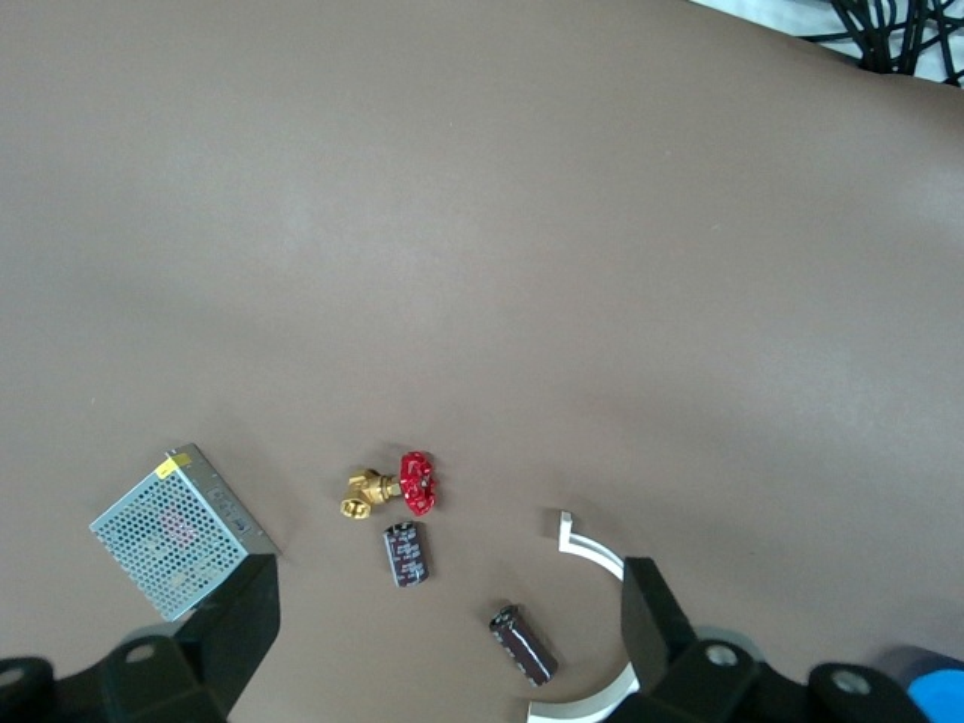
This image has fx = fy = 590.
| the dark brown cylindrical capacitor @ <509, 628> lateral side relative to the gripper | right |
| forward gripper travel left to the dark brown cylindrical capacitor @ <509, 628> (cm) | 30 |
